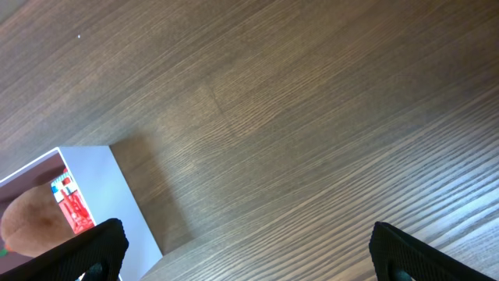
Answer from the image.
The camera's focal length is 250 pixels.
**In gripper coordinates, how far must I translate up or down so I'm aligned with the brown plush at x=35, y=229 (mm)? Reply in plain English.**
It's 166 mm down in the gripper's frame.

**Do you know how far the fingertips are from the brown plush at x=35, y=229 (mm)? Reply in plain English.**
Distance is 361 mm.

